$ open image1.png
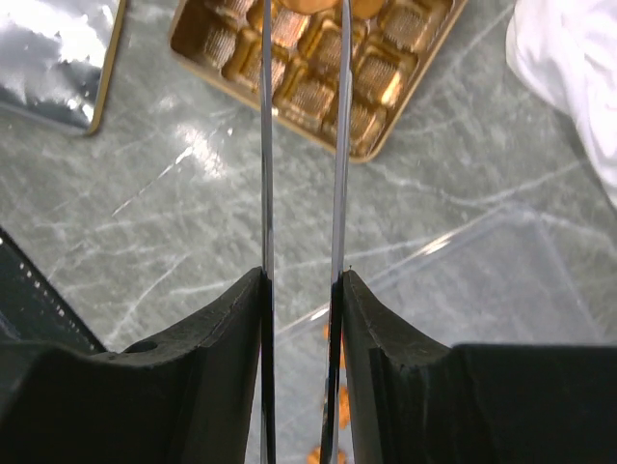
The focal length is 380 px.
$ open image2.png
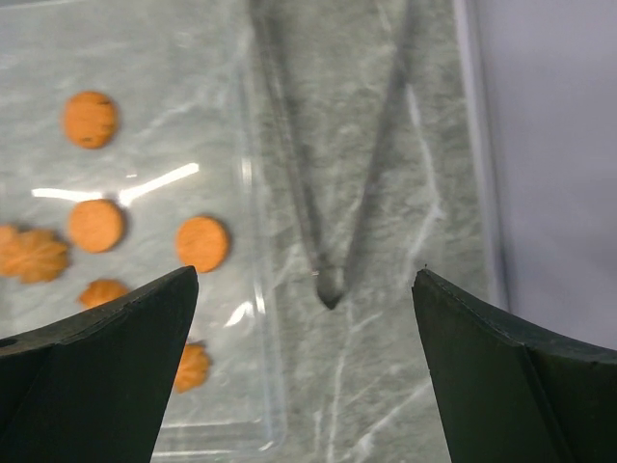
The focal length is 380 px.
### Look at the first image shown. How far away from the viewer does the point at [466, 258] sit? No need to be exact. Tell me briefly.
Approximately 359 millimeters.

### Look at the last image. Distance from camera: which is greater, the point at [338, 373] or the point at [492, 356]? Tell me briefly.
Probably the point at [338, 373].

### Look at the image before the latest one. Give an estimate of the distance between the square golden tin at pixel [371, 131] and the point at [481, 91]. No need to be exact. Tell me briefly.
About 104 millimeters, straight-line.

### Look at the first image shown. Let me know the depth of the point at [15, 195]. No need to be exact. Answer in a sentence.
The depth is 379 millimeters.

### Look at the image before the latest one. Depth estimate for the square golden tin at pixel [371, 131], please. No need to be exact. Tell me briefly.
Approximately 318 millimeters.

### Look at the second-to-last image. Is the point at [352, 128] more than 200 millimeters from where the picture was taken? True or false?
true

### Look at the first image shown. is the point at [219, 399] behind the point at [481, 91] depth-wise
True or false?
false

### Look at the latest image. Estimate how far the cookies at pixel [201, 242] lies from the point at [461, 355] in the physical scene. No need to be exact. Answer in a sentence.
They're about 227 millimeters apart.

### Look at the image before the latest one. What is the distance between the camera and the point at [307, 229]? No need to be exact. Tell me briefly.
About 364 millimeters from the camera.

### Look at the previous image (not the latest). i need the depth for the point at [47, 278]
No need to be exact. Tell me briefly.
397 millimeters from the camera.

